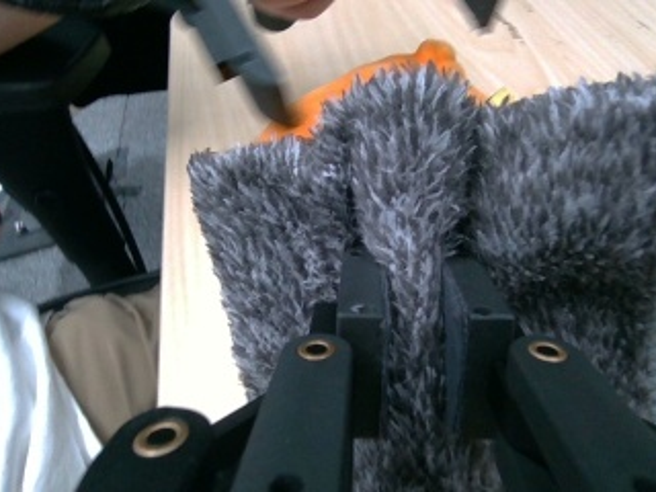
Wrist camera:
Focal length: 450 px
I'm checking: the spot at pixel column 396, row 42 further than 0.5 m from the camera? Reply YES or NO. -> NO
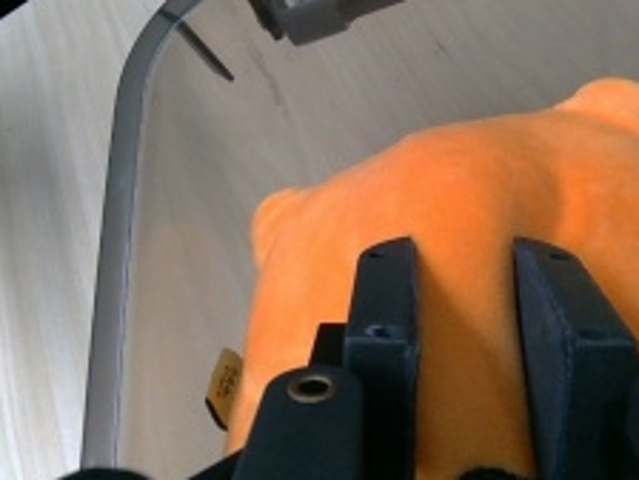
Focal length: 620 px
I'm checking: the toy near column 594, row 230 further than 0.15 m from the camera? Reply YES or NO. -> NO
